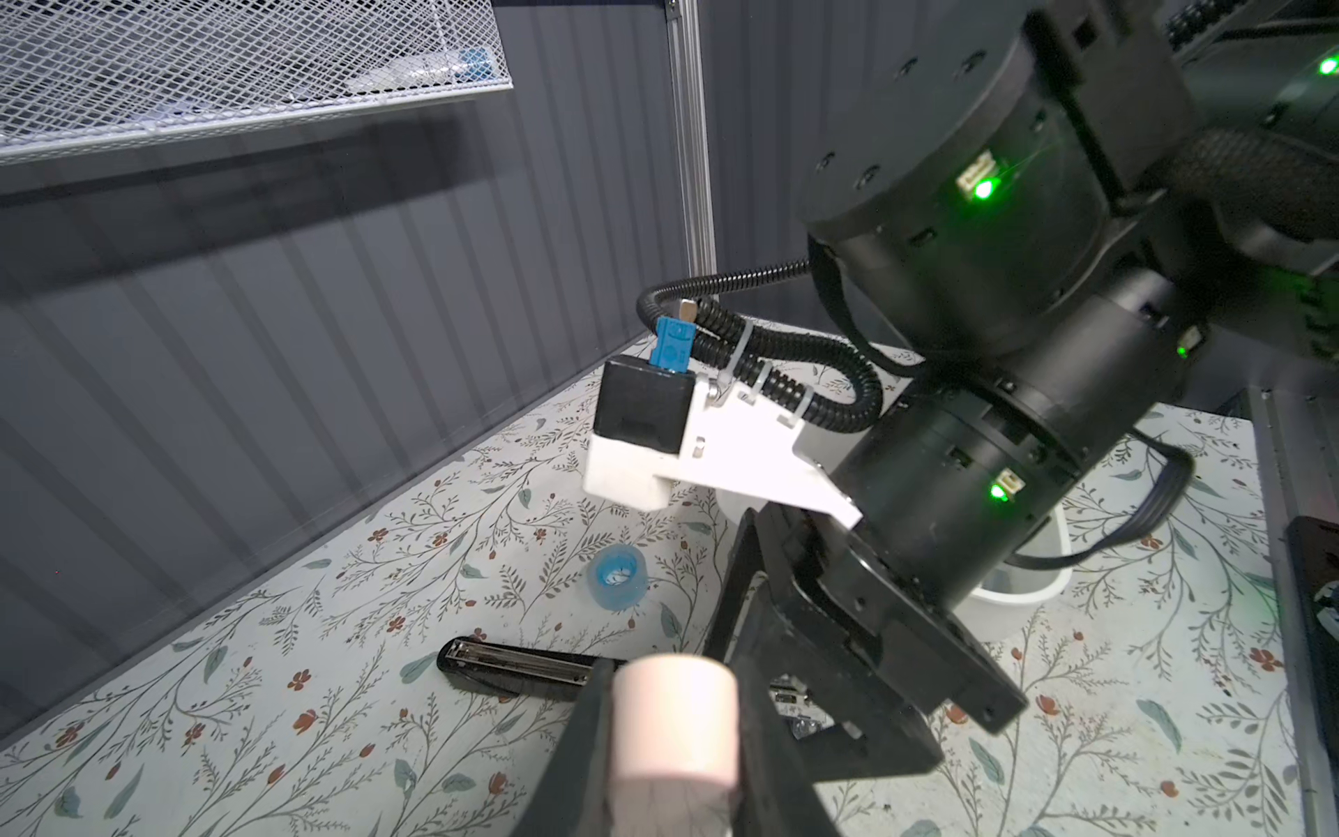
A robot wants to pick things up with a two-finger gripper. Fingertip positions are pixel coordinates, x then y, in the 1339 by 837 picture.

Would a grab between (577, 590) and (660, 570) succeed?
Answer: Yes

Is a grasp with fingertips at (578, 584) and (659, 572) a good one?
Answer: Yes

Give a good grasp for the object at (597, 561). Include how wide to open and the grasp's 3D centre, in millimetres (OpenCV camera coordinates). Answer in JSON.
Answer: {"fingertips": [[578, 594], [658, 564]], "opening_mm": 73, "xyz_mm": [-45, 132, 413]}

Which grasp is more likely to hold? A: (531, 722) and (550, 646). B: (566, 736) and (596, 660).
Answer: A

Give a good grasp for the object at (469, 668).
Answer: [[497, 714], [533, 644]]

